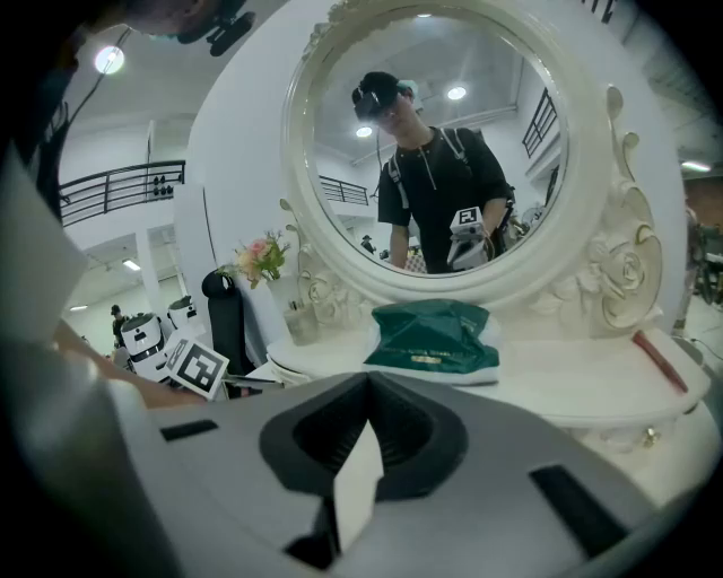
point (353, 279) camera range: 11.8 inches
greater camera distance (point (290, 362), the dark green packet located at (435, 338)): Point (290, 362)
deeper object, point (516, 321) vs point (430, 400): Point (516, 321)
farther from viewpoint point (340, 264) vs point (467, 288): Point (340, 264)
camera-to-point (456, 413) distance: 2.1 inches
